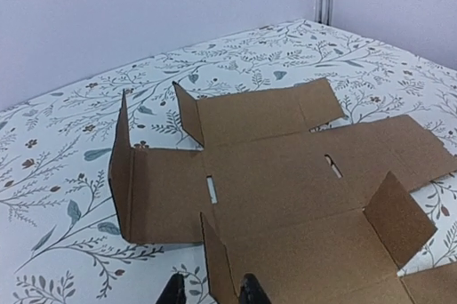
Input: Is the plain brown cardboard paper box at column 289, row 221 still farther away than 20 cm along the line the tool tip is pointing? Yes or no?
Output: no
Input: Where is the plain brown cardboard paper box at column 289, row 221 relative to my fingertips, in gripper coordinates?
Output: 5.4 cm right, 5.6 cm down, 9.6 cm forward
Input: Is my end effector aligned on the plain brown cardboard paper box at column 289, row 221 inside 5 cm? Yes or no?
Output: no
